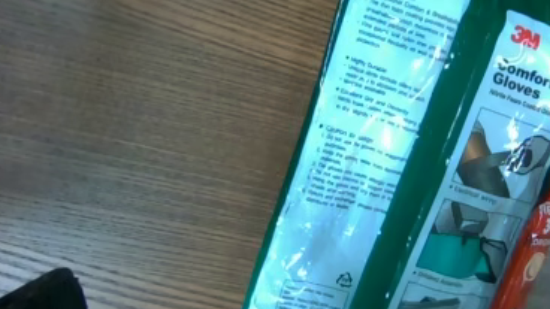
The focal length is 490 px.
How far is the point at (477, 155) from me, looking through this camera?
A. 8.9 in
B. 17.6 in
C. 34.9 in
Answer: A. 8.9 in
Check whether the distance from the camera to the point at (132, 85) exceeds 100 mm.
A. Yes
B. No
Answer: A. Yes
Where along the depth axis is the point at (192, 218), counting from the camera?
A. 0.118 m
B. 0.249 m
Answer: B. 0.249 m
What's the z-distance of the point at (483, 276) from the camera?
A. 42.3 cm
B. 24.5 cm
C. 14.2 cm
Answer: B. 24.5 cm
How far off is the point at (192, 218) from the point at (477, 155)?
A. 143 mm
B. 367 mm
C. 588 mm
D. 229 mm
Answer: A. 143 mm
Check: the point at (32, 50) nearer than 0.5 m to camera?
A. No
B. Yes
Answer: B. Yes
